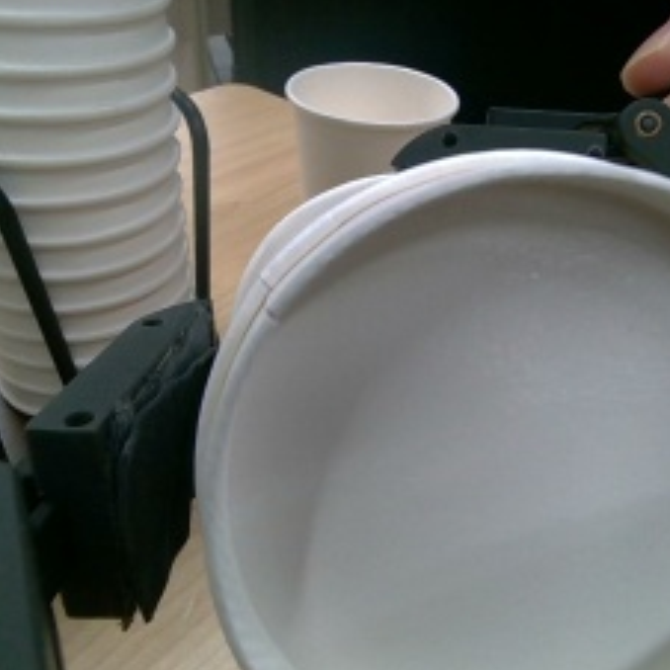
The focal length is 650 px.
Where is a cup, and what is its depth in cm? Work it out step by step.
Location: (369, 105)
Edge pixels: (296, 134), (456, 105)
Size in pixels = √((456 - 296)² + (134 - 105)²) = 163 px
Real size ≈ 8.4 cm
Distance from the camera = focal length · real size / size in pixels = 650 · 8.4 / 163 = 33.5 cm
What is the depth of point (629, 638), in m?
0.076
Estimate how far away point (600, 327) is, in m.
0.072
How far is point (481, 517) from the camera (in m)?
0.076
